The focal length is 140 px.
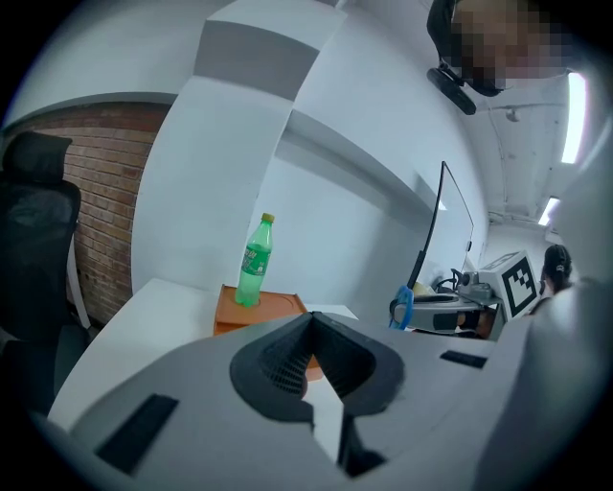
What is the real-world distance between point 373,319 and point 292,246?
1.002 meters

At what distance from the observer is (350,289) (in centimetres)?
90.8

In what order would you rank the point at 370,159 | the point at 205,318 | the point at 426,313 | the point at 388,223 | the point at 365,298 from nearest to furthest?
the point at 426,313 → the point at 205,318 → the point at 370,159 → the point at 388,223 → the point at 365,298

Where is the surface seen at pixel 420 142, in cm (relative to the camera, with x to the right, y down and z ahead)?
(76.6, -68.3, 70.5)

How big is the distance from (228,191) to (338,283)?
754 millimetres

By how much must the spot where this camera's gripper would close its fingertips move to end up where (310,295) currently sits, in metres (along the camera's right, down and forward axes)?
(0.012, 0.251, 0.699)

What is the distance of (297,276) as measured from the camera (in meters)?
0.747

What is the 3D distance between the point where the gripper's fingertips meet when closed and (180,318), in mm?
390

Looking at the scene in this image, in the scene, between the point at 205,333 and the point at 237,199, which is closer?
the point at 205,333

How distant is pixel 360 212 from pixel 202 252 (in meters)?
0.787

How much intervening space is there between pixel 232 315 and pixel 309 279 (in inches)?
20.72

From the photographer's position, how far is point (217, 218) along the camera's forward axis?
40.1 centimetres

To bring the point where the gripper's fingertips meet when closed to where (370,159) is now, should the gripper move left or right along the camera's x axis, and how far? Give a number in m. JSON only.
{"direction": "right", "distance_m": 0.297}

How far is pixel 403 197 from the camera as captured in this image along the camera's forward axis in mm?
866

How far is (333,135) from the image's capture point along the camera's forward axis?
531 mm

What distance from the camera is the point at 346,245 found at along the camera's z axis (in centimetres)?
81.6

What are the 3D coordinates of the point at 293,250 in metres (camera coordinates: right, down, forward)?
(-0.068, 0.036, 0.707)

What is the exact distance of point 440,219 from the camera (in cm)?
67.0

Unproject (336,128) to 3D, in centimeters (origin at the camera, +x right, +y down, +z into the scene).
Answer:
(12.0, -47.5, 49.5)

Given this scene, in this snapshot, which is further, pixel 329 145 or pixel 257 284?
pixel 329 145

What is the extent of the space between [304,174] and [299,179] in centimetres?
3.8

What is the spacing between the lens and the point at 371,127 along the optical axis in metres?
0.549

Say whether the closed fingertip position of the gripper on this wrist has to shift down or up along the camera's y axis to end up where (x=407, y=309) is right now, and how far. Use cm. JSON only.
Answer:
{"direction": "down", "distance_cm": 2.1}

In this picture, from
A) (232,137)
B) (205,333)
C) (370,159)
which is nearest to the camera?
(205,333)

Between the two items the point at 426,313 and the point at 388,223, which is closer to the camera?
the point at 426,313

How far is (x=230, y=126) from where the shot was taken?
1.140ft

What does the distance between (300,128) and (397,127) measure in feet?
1.852
